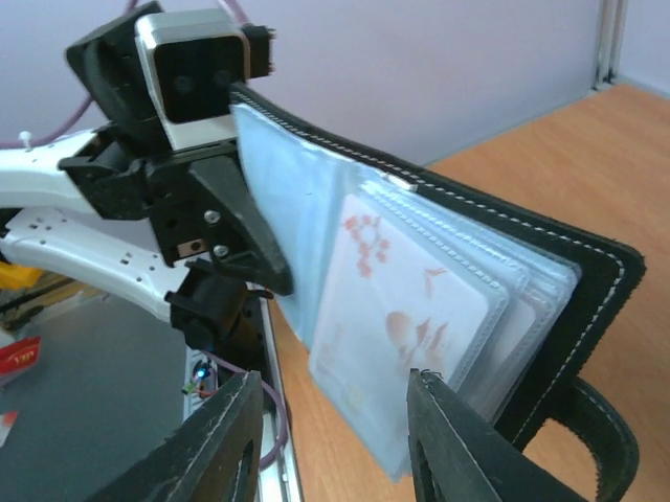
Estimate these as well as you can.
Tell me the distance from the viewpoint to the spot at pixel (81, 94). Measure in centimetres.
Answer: 58.9 cm.
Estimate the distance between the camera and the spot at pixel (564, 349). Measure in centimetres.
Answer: 10.2 cm.
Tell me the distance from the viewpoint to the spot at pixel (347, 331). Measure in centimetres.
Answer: 14.0 cm.
